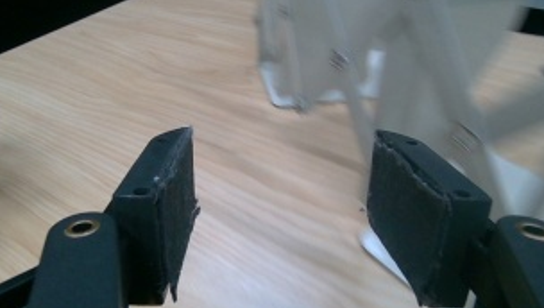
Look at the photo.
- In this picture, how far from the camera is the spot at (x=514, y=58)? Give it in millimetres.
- 404 mm
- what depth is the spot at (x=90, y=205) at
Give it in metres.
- 0.254 m
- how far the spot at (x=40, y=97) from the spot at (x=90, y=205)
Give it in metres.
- 0.170 m
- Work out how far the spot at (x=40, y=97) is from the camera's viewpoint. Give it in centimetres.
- 35.9 cm
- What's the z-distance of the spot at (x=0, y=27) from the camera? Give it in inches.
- 41.6 in
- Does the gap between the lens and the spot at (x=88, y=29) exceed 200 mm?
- yes
